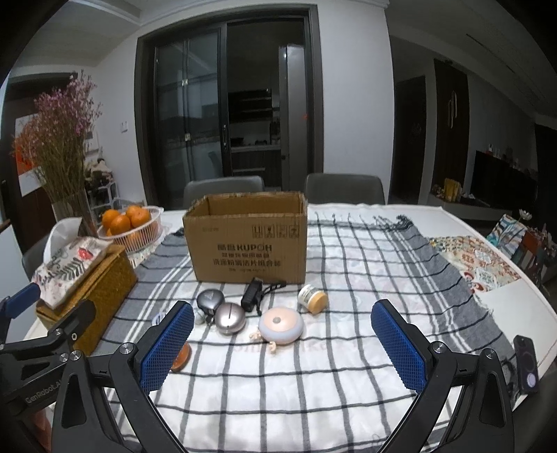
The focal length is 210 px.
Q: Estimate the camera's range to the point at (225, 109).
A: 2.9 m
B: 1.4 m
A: B: 1.4 m
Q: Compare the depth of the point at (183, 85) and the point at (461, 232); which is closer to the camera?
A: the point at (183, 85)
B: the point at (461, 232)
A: B: the point at (461, 232)
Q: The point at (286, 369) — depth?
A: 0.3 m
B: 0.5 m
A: A: 0.3 m
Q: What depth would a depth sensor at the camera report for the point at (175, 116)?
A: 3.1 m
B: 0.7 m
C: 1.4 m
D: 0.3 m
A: C: 1.4 m
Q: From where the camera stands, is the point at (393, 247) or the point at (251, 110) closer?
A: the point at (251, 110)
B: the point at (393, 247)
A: B: the point at (393, 247)
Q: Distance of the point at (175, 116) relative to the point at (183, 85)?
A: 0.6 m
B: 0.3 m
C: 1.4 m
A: B: 0.3 m
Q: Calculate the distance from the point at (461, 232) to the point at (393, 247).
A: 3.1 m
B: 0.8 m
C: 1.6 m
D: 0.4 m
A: D: 0.4 m
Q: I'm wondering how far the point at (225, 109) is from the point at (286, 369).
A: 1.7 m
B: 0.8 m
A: A: 1.7 m
